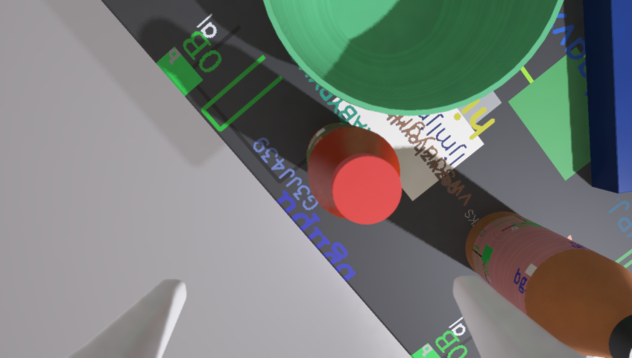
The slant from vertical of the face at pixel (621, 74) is 90°.
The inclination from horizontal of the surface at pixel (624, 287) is 62°.
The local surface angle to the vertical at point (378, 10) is 90°.
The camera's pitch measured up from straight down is 10°.
